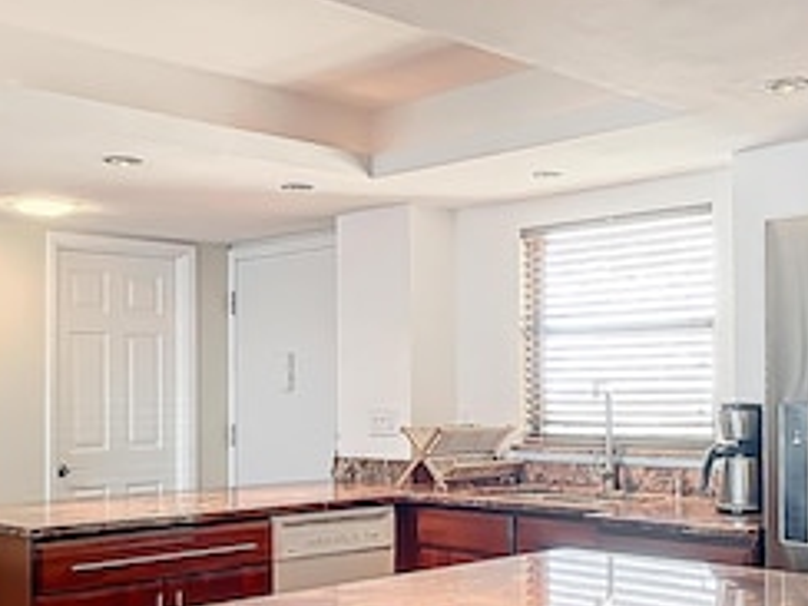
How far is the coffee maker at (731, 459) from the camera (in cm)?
378.7
